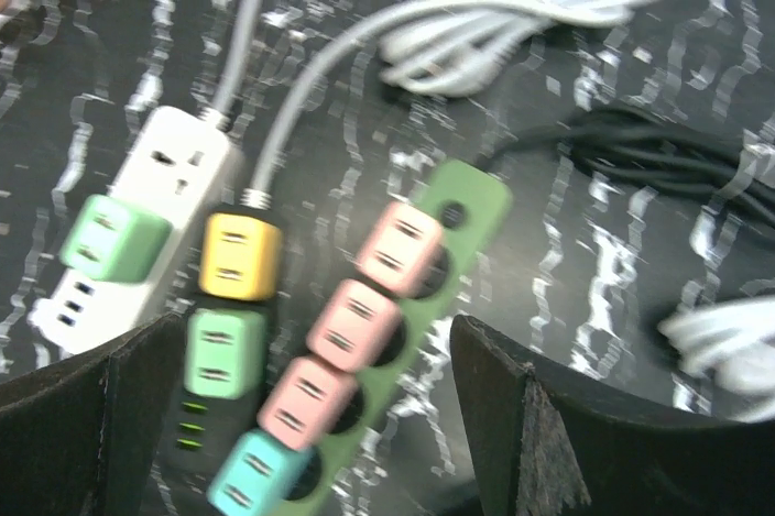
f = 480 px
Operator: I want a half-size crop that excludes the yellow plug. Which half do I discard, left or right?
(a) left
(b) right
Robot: a
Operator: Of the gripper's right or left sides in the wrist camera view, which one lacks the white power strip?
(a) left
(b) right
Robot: b
